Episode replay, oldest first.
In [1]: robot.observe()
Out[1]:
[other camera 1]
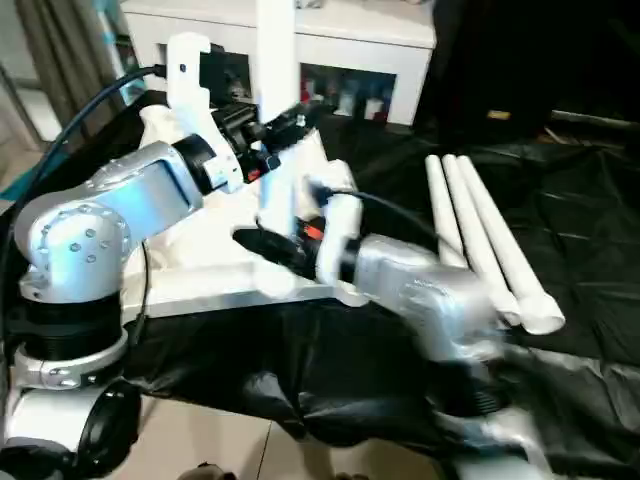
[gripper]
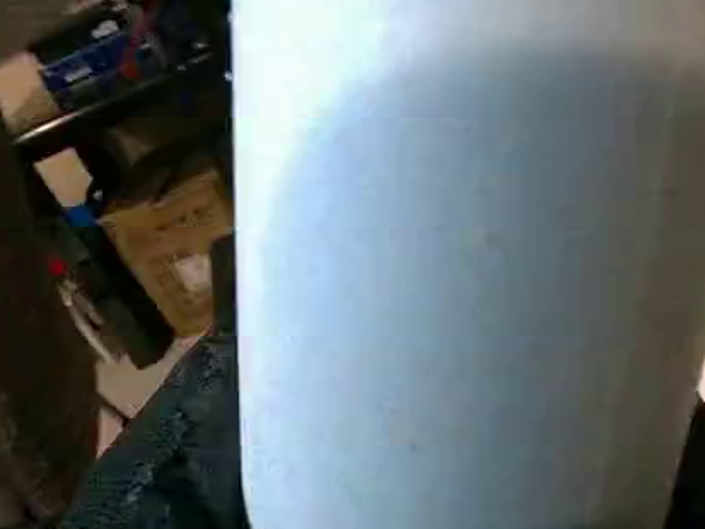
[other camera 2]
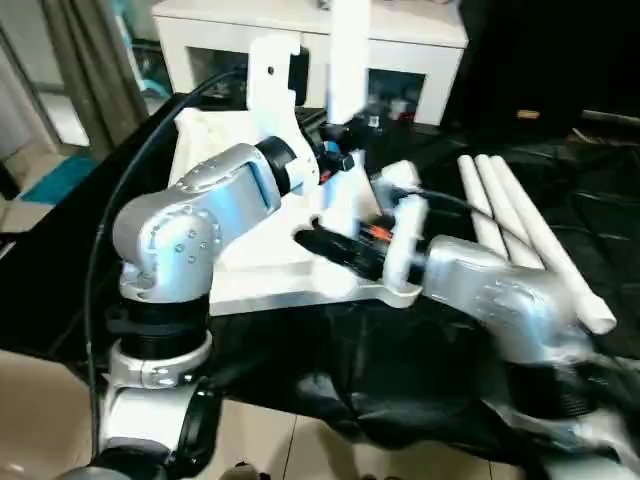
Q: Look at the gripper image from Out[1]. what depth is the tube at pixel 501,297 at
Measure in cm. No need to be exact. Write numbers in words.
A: Five centimetres.
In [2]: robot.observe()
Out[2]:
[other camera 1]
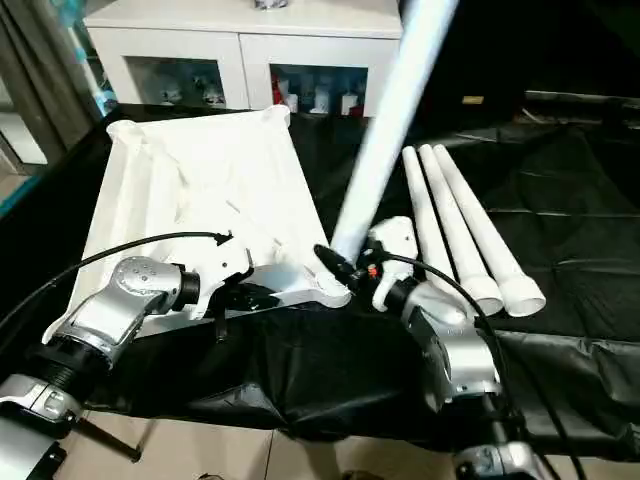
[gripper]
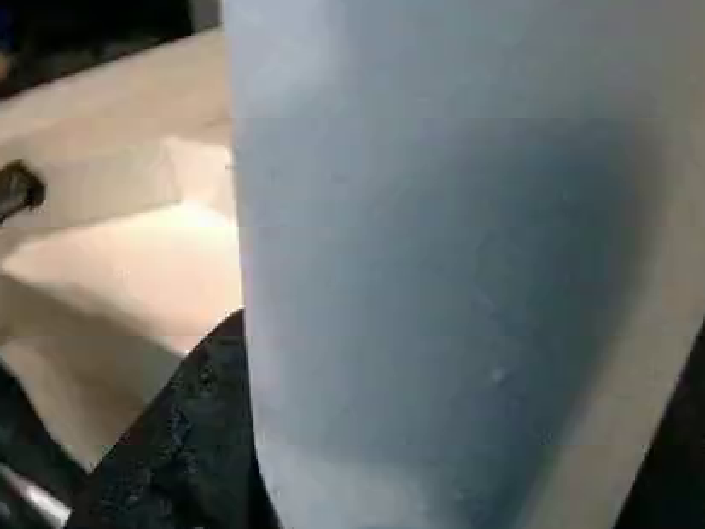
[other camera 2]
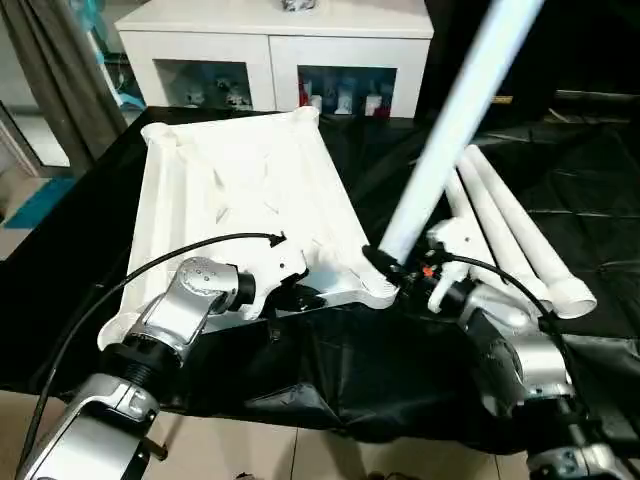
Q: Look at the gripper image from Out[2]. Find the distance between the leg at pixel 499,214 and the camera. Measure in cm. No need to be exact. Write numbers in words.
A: Five centimetres.
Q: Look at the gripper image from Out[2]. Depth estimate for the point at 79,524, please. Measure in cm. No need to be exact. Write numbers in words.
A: Six centimetres.
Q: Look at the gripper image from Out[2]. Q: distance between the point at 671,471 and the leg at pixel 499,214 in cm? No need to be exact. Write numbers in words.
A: Four centimetres.
